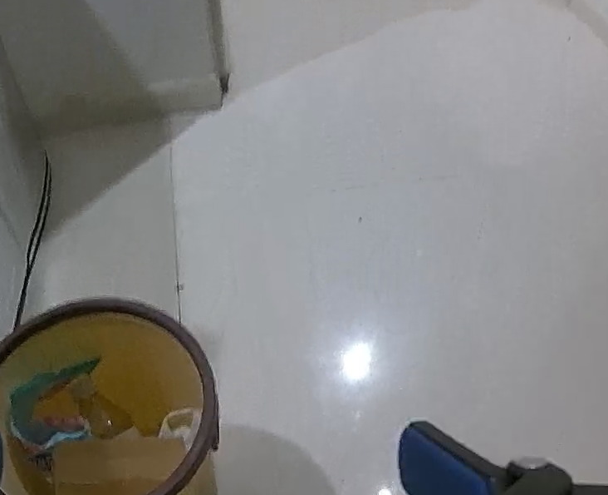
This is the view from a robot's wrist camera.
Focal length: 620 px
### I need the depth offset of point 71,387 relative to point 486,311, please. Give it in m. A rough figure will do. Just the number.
-0.27

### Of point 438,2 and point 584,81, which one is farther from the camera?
point 438,2

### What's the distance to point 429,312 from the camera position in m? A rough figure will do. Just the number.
0.91

